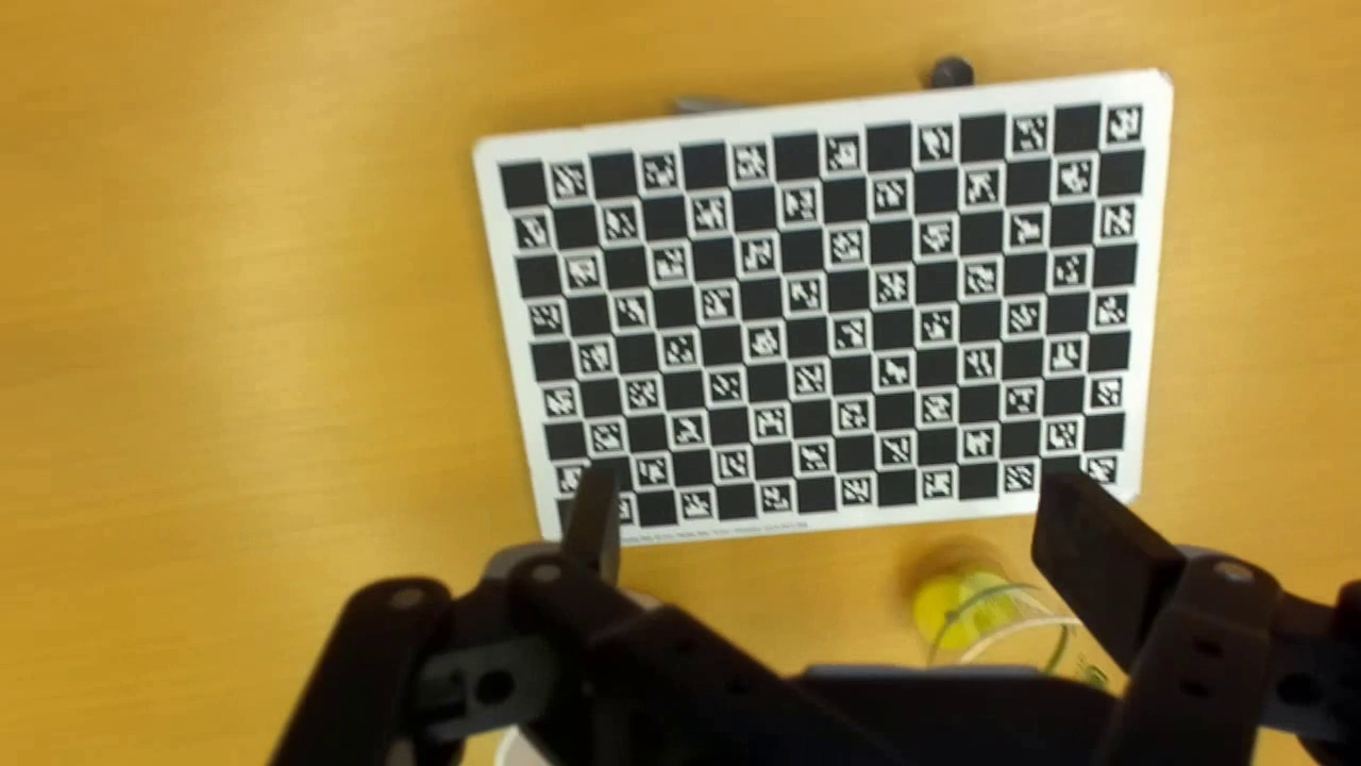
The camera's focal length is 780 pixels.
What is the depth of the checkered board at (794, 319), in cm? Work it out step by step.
Actual span: about 29.9 cm
Endpoints: (507, 348), (1154, 284)
Span in pixels = sqrt((1154 - 507)^2 + (348 - 284)^2) = 650 px
Depth = focal length * actual span / span in pixels = 780 * 29.9 / 650 = 35.9 cm
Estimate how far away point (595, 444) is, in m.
0.38
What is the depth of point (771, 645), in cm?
42.0
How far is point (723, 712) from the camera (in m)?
0.08
